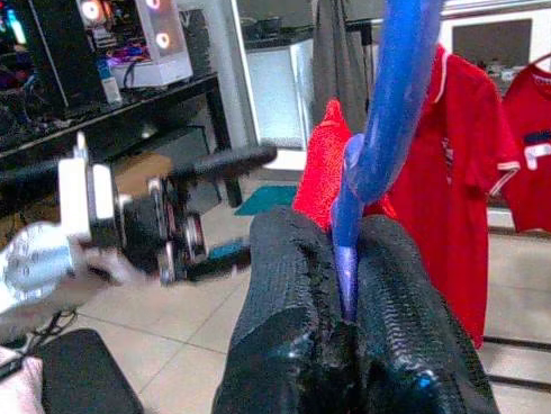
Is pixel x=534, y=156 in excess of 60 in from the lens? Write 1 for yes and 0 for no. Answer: 0
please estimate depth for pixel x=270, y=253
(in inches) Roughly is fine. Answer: It's 3 in away.
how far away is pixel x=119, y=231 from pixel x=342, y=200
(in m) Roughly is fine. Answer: Around 0.23 m.
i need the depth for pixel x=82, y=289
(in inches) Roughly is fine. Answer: Roughly 13 in.
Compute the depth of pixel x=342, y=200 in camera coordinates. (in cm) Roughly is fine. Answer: Estimated at 8 cm.
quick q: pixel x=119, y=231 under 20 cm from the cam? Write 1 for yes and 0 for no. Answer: 0
